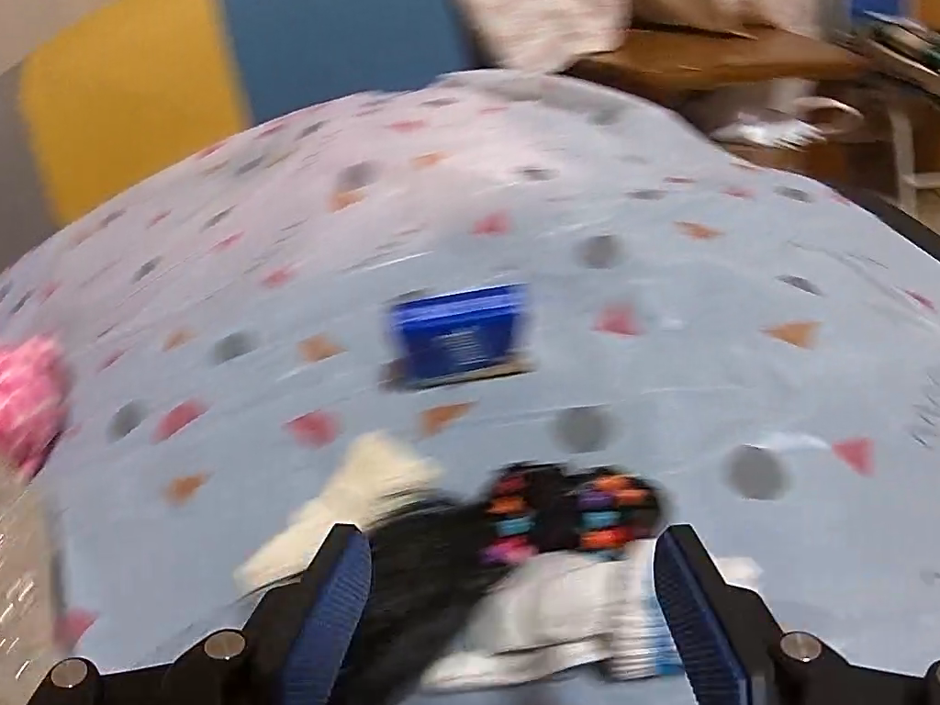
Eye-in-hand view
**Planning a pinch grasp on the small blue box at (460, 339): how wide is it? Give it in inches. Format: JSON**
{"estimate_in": 2.8}

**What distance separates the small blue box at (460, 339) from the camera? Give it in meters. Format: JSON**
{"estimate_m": 0.305}

